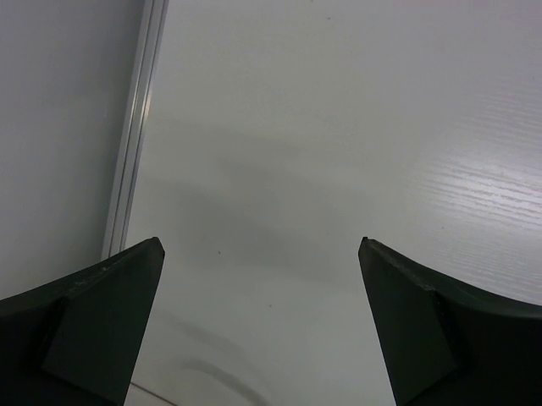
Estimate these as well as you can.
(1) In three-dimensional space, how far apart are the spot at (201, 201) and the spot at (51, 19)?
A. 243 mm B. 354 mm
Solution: A.
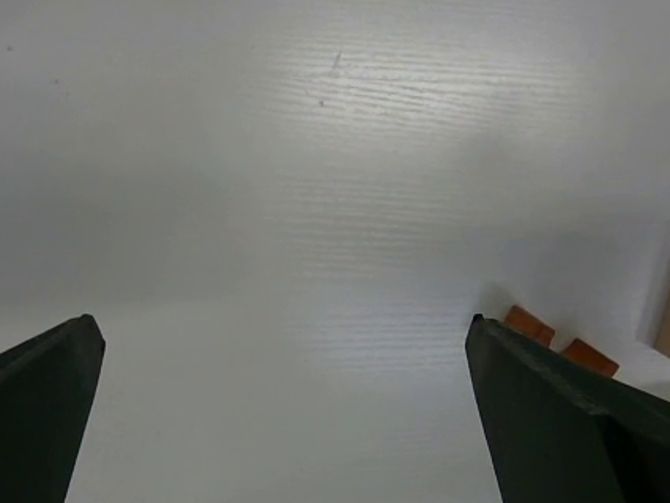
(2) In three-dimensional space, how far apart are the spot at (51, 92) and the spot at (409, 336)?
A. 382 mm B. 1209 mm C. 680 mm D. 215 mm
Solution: D.
